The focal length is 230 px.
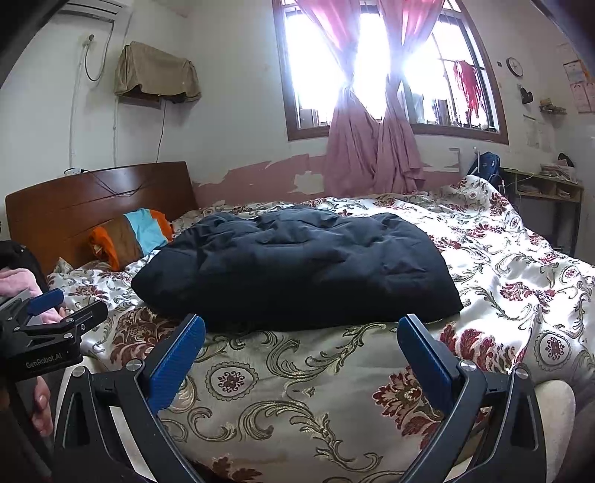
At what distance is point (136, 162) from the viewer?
4.062 ft

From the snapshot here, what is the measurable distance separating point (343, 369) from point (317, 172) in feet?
4.900

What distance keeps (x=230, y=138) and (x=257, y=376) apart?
180.0 cm

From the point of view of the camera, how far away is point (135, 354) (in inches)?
10.05

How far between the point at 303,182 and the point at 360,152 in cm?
46.7

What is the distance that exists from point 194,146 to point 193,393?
1.977 metres

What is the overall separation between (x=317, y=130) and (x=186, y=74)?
1312mm

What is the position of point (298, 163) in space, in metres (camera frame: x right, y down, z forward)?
(-0.010, -0.643, 1.576)

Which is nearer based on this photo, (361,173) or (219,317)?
(219,317)

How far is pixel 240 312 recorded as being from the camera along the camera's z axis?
316 mm

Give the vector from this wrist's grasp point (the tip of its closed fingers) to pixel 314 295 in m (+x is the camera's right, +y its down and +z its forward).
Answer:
(0.018, 0.018, 0.161)

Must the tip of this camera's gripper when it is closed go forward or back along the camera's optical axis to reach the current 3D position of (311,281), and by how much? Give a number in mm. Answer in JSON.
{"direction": "forward", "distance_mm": 166}

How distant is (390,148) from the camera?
1.327 m

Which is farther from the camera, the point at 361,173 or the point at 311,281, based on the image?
the point at 361,173

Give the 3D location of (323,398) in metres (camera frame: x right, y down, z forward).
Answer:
(0.027, 0.167, 0.226)

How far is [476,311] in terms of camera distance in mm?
257

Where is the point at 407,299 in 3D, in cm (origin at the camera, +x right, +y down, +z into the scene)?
(13.8, 6.0, 26.9)

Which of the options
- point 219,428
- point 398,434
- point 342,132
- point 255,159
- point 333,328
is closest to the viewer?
point 398,434

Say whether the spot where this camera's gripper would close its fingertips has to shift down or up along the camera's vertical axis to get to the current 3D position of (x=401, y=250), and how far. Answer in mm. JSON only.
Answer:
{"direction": "up", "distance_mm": 39}

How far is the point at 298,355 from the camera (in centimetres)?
27.3

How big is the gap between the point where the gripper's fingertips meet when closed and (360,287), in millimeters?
170

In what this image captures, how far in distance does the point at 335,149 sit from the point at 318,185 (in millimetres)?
292

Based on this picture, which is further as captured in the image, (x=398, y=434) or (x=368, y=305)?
(x=368, y=305)

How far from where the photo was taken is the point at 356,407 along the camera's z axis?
0.209 m

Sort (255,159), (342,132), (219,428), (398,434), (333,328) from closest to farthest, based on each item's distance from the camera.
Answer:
(398,434) → (219,428) → (333,328) → (342,132) → (255,159)

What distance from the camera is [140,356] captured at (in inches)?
10.01

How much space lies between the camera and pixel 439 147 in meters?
1.295
